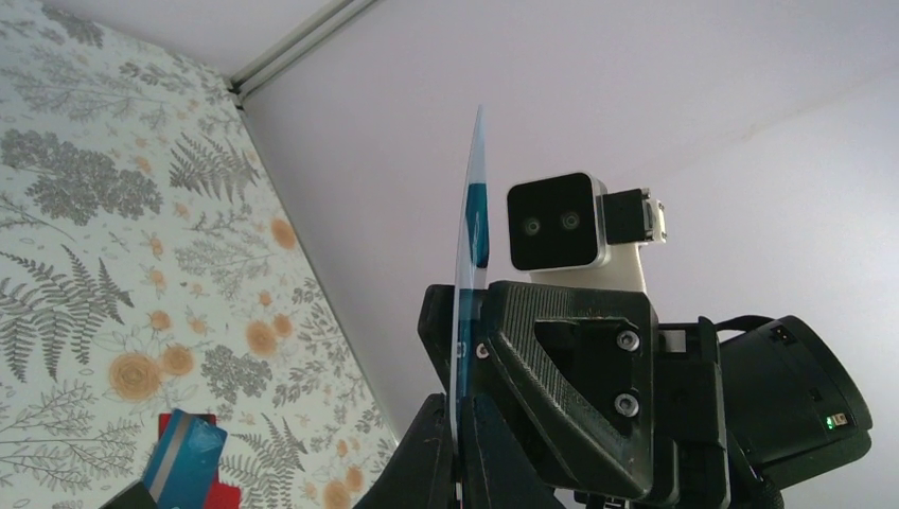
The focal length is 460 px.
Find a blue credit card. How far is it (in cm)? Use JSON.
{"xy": [179, 476], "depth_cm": 36.4}
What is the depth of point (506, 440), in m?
0.070
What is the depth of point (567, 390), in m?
0.124
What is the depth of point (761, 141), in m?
0.549
